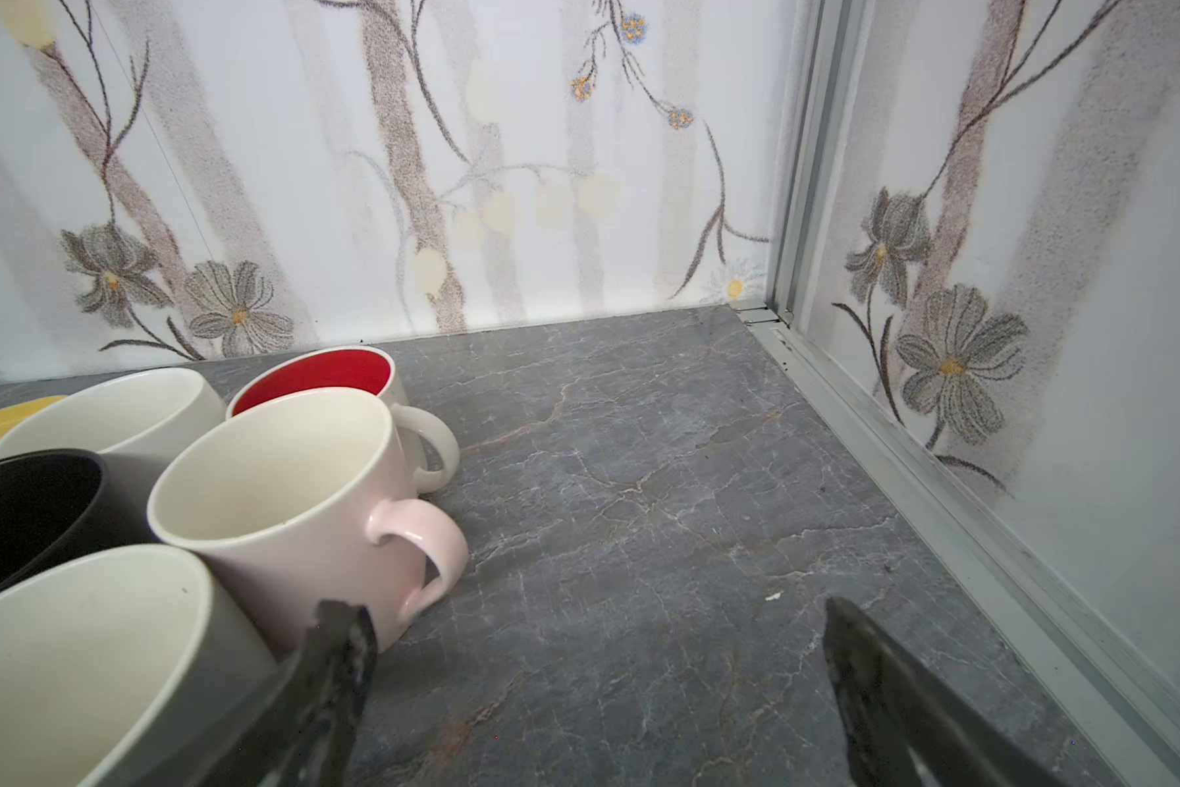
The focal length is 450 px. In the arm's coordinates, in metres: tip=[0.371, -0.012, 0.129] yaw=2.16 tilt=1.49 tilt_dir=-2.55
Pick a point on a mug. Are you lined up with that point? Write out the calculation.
Mug: at (287, 497)
Where the gripper would land if lowered straight down: below the image
Error right in the image ~ -0.142 m
Error up in the image ~ 0.094 m
Image right, in the arm's axes = (cos(yaw), sin(yaw)) = (cos(2.16), sin(2.16)) = (-0.556, 0.831)
Image up, in the arm's axes = (-sin(yaw), cos(yaw)) = (-0.831, -0.556)
Move = error right * image right + error up * image up = -0.142 * (-0.556, 0.831) + 0.094 * (-0.831, -0.556) = (0.001, -0.170) m
Goal = tip + move = (0.371, -0.012) + (0.001, -0.170) = (0.372, -0.182) m
Distance to move = sqrt(0.001**2 + (-0.170)**2) = 0.170 m
Lined up (within 0.02 m)? 0.170 >= 0.02, so no
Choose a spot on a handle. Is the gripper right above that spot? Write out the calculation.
Handle: at (409, 519)
Where the gripper would land if lowered straight down: below the image
Error right in the image ~ -0.067 m
Error up in the image ~ 0.058 m
Image right, in the arm's axes = (cos(yaw), sin(yaw)) = (cos(2.16), sin(2.16)) = (-0.556, 0.831)
Image up, in the arm's axes = (-sin(yaw), cos(yaw)) = (-0.831, -0.556)
Move = error right * image right + error up * image up = -0.067 * (-0.556, 0.831) + 0.058 * (-0.831, -0.556) = (-0.011, -0.088) m
Goal = tip + move = (0.371, -0.012) + (-0.011, -0.088) = (0.360, -0.100) m
Distance to move = sqrt((-0.011)**2 + (-0.088)**2) = 0.089 m
Lined up (within 0.02 m)? 0.089 >= 0.02, so no
